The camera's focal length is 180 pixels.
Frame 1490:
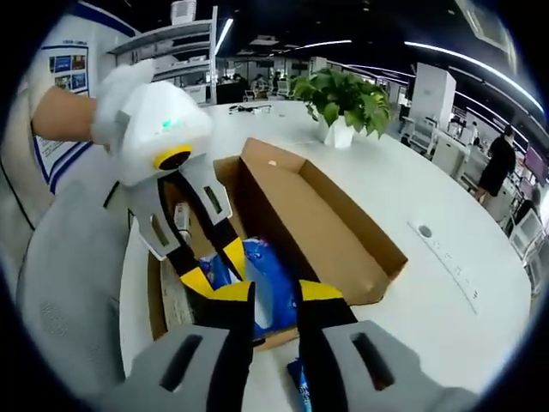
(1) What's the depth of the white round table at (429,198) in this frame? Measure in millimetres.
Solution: 405
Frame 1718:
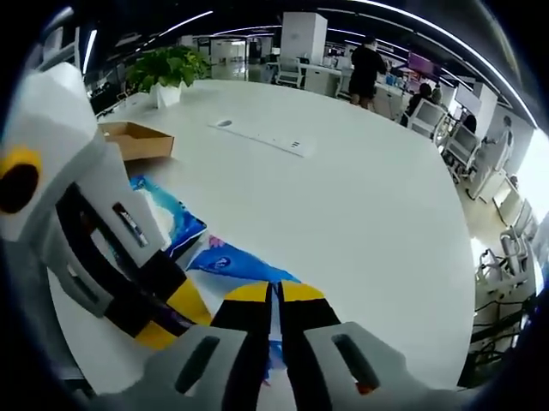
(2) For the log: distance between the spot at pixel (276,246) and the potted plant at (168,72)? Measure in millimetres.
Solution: 743
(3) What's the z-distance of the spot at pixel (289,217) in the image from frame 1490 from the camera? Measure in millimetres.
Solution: 215
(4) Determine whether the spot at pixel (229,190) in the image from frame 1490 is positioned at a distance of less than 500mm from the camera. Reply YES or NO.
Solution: YES
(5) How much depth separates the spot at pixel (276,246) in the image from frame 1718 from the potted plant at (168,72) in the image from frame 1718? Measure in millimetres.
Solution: 259
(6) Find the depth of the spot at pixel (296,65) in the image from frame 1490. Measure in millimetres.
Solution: 4895
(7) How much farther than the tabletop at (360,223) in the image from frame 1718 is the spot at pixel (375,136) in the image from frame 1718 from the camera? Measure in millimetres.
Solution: 228
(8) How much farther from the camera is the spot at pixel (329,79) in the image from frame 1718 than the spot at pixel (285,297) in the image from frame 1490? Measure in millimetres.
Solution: 2129
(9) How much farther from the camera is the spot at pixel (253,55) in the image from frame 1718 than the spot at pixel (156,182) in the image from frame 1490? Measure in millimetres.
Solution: 4117
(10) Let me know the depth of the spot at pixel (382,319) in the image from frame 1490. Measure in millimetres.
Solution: 176
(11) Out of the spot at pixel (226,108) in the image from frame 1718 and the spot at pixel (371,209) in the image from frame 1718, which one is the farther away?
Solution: spot at pixel (226,108) in the image from frame 1718
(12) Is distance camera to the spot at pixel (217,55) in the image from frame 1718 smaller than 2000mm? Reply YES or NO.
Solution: NO
